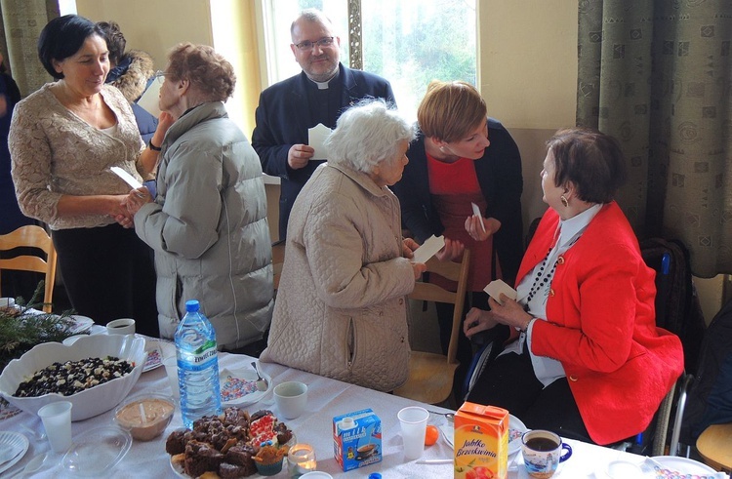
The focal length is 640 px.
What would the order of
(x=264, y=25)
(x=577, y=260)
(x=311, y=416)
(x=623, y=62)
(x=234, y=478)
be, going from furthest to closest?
(x=264, y=25) → (x=623, y=62) → (x=577, y=260) → (x=311, y=416) → (x=234, y=478)

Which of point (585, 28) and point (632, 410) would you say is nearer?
point (632, 410)

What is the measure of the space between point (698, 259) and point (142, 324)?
7.06 ft

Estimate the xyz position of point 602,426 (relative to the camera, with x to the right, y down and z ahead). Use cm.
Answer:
(62, 49, 168)

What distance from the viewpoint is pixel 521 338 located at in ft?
6.87

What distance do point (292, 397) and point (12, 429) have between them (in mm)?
642

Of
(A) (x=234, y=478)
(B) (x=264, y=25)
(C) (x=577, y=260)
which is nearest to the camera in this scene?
(A) (x=234, y=478)

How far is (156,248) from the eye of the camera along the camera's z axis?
2.02m

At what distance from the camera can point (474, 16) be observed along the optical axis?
2.82 meters

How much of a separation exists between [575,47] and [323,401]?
167 centimetres

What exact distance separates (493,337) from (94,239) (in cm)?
154

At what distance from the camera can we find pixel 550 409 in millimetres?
1812

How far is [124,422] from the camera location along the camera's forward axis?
1.38 metres

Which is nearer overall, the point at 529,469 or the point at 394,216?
the point at 529,469

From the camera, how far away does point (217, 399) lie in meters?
1.44

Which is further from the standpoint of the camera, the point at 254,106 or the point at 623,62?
the point at 254,106

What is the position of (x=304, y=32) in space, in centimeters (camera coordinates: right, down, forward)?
(-25, -84, 259)

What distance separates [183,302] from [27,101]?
97 cm

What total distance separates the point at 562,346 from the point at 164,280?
1.26 m

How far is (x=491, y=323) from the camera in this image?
2.21 meters

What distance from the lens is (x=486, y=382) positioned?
2.04 metres

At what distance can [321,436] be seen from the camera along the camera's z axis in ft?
4.46

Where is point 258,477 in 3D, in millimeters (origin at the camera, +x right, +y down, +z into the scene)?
(-204, 451, 1213)
